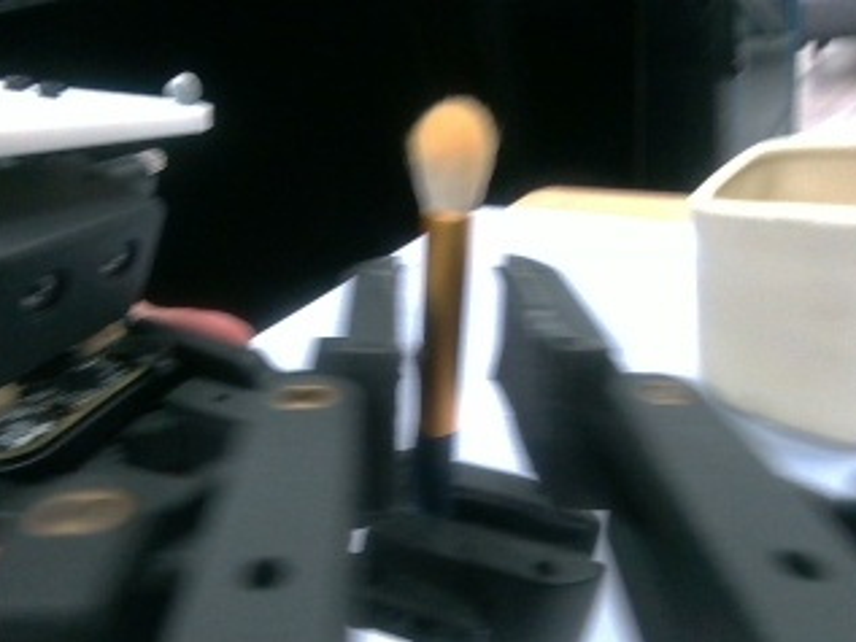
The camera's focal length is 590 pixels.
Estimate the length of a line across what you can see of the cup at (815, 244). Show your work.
Real size ≈ 12.7 cm
Edges: (764, 417), (848, 135)
Size in pixels = sqrt((848 - 764)^2 + (417 - 135)^2) = 294 px
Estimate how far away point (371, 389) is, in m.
0.079
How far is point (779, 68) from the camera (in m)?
1.646
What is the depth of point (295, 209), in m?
1.157
